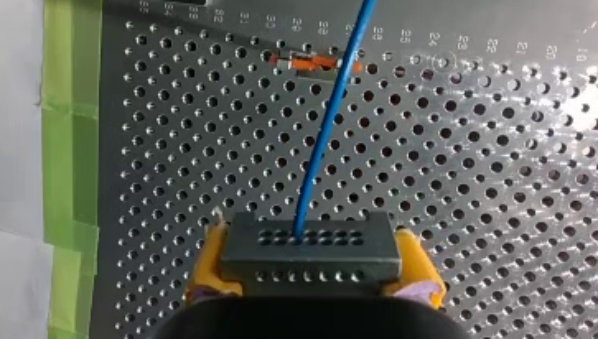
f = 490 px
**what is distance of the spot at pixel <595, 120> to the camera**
349 mm

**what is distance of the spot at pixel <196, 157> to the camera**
402 mm

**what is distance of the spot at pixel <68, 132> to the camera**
417 mm

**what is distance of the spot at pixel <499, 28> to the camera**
346 mm

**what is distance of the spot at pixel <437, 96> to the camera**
363 mm

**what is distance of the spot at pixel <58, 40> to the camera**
401 mm

